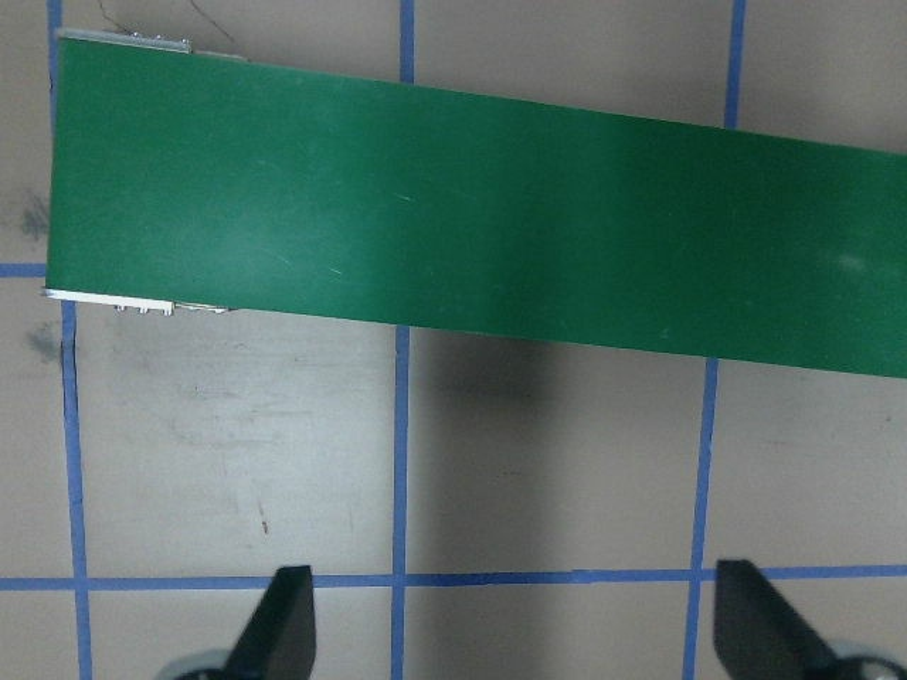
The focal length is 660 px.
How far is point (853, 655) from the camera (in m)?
0.556
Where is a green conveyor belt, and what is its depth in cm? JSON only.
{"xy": [221, 183], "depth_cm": 40.5}
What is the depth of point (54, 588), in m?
0.496
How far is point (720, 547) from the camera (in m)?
0.534
